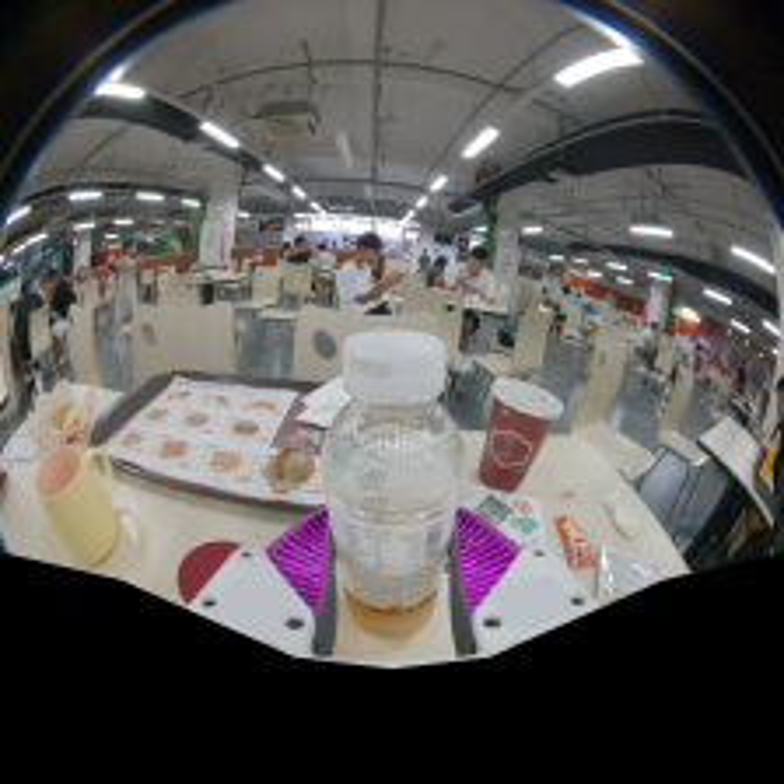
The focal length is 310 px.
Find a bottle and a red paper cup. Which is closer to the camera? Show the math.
Bottle: at (393, 460), depth ≈ 9.3 cm
Red paper cup: at (523, 414), depth ≈ 31.1 cm
Compare the depths: 9.3 < 31.1
Closer: bottle
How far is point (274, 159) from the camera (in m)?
4.72
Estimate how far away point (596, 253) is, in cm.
617.0
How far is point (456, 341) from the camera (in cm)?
163.8
